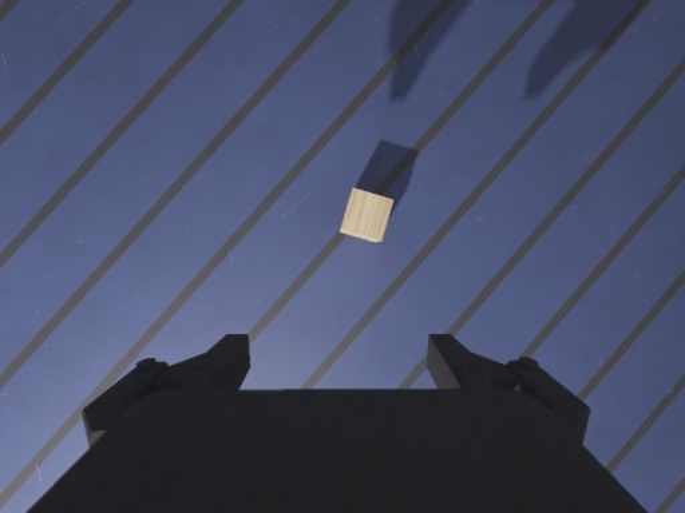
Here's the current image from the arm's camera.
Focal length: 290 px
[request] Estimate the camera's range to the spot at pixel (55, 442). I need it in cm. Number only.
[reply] 18.6
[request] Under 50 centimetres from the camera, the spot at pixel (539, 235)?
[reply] yep
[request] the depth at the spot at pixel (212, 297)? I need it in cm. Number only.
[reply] 18.9
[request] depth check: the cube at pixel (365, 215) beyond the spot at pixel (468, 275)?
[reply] nope
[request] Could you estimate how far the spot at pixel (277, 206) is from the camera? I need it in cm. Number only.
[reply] 19.0
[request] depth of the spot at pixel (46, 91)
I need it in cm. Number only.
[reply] 18.2
